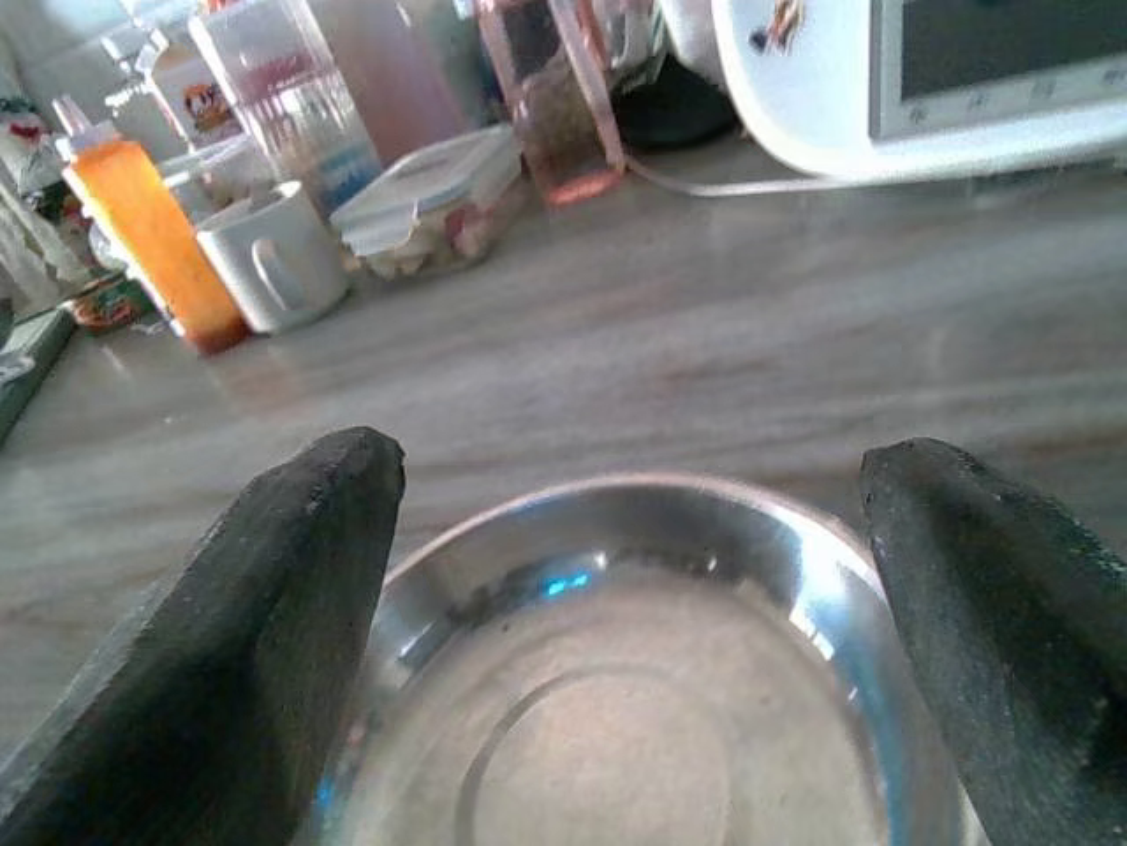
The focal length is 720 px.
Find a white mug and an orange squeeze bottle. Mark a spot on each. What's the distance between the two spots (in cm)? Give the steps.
White mug: at (282, 261), depth ≈ 49.5 cm
Orange squeeze bottle: at (150, 230), depth ≈ 49.8 cm
Offset in the image plane ≈ 9.7 cm
Depth offset = 49.8 - 49.5 = 0.3 cm
Straight-line distance = √(offset in the image plane² + depth offset²) = √(9.7² + 0.3²) = 9.7 cm
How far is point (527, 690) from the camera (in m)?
0.199
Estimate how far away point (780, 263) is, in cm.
35.5
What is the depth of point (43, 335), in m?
0.689
